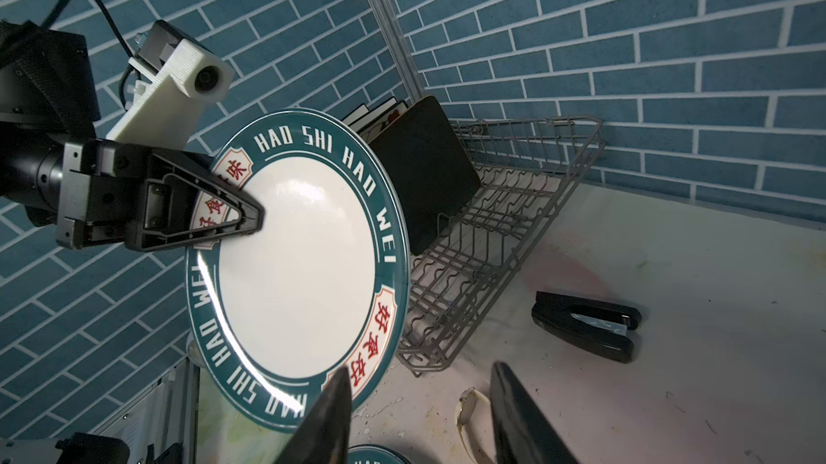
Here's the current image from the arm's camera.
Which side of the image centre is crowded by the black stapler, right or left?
Right.
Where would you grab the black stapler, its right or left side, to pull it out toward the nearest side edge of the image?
Right.
